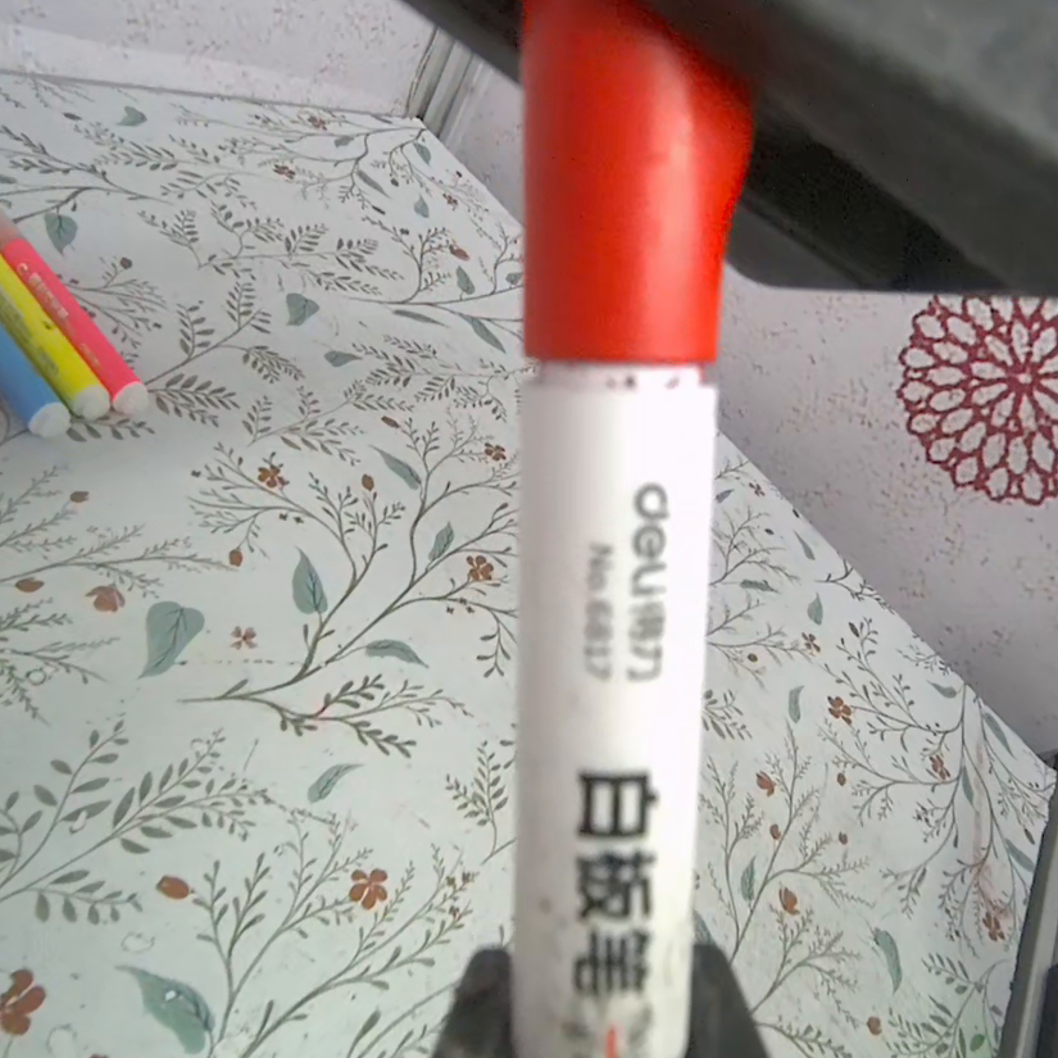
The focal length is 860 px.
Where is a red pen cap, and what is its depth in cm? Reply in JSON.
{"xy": [621, 207], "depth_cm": 6.0}
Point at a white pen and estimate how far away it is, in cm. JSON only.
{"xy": [608, 675], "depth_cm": 6.4}
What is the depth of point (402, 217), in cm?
62.4
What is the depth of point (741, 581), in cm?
55.1
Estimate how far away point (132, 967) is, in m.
0.251
